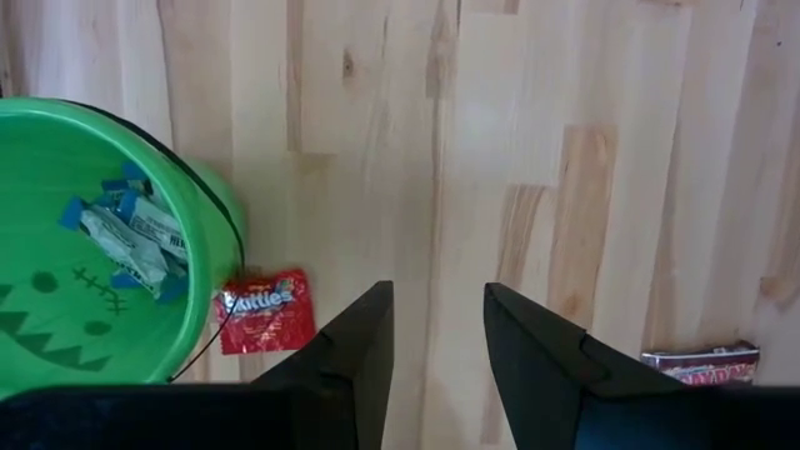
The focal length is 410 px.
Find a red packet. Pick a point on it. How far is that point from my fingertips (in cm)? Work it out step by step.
Where the fingertips would meet: pixel (441, 299), depth ≈ 11.0 cm
Red packet: pixel (266, 311), depth ≈ 33.8 cm
Ahead = object depth - fingertip depth = 33.8 - 11.0 = 22.8 cm
Right of the fingertips ≈ -12.5 cm
Down from the fingertips ≈ 5.0 cm
Straight-line distance = sqrt(ahead^2 + right^2 + down^2) = sqrt(22.8^2 + (-12.5)^2 + 5.0^2) = 26.5 cm
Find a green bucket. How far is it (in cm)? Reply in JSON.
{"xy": [75, 326], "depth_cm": 26.8}
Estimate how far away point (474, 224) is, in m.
0.332
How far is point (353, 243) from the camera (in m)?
0.336
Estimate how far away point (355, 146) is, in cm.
32.2
